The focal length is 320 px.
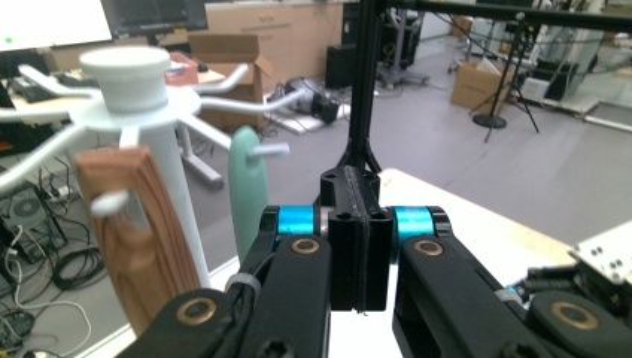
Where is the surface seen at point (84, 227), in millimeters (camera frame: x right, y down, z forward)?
(-1126, 238, 1557)

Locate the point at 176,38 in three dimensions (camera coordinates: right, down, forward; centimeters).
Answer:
(-96.7, -97.2, 222.6)

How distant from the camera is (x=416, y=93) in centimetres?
337.5

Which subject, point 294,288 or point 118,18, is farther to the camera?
point 118,18

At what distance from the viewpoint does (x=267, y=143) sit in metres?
2.335

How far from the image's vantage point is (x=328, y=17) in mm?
3260

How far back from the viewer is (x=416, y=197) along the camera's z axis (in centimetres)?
77.8

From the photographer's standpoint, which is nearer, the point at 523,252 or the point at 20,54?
the point at 523,252

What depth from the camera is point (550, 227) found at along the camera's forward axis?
1.648m

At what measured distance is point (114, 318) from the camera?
3.851 feet

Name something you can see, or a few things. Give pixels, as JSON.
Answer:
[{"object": "teal handle", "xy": [248, 191]}, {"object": "wooden handle", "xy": [131, 224]}]

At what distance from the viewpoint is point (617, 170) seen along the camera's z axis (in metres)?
2.130

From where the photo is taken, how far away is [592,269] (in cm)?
36.8

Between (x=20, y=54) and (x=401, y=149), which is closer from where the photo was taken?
(x=20, y=54)

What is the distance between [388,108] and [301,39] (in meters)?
1.070

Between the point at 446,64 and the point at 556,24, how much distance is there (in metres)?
3.691

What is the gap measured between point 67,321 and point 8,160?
157.8 cm

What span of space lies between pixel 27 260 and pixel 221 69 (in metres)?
1.454
